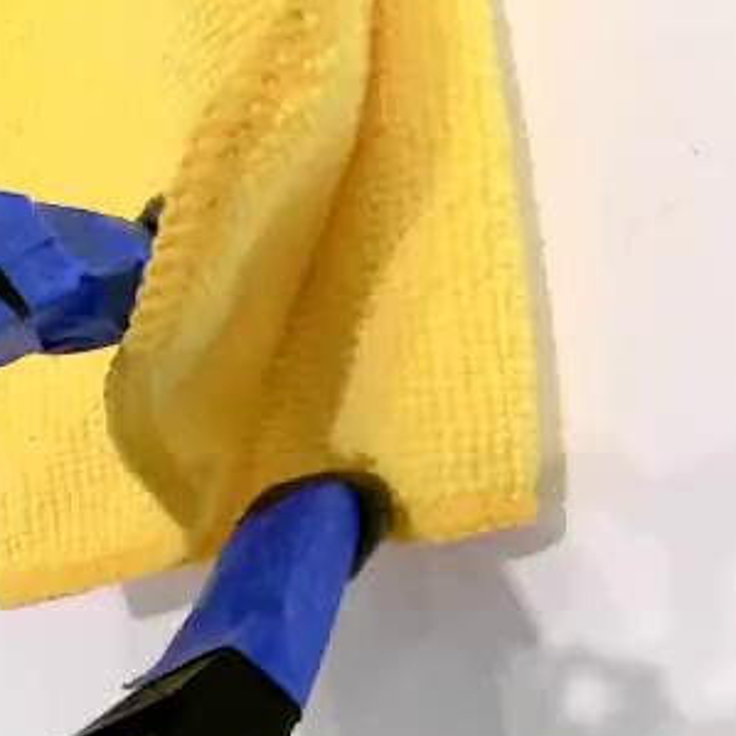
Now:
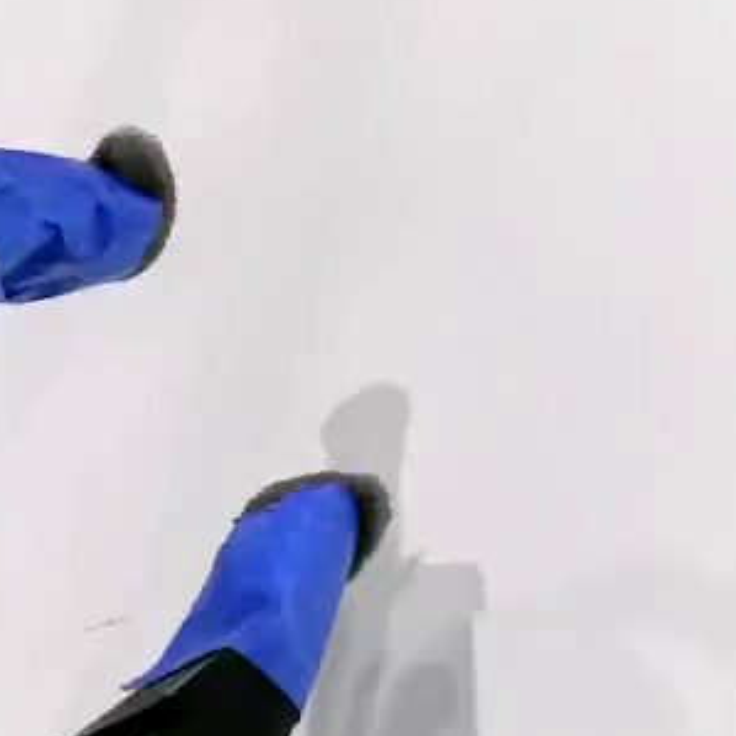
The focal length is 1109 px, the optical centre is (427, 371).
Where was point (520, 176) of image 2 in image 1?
[712, 457]
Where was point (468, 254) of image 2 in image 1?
[683, 559]
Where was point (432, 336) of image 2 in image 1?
[675, 660]
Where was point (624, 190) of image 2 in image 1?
out of view
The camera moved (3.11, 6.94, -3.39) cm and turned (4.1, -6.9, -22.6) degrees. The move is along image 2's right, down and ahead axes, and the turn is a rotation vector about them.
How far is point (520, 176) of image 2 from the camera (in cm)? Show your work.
In image 1: (712, 457)
Lens distortion: small
Without the rotation = (712, 457) rotated by (-4.1, 6.9, 22.6) degrees = (786, 675)
Parallax in y = 675 - 176 = 499 px
Pixels from centre = 675 - 371 = 304 px
Depth = (focal length · move down - pixels from centre · move ahead) / parallax = (1109 · 6.94 - 304 · (-3.39)) / 499 = (7696.46 - (-1030.56)) / 499 = 8727.02 / 499 = 17.5 cm
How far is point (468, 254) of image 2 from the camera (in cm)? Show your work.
In image 1: (683, 559)
Lens distortion: small
Without the rotation = (683, 559) rotated by (-4.1, 6.9, 22.6) degrees = (717, 763)
Parallax in y = 763 - 254 = 509 px
Pixels from centre = 763 - 371 = 392 px
Depth = (focal length · move down - pixels from centre · move ahead) / parallax = (1109 · 6.94 - 392 · (-3.39)) / 509 = (7696.46 - (-1328.88)) / 509 = 9025.34 / 509 = 17.7 cm
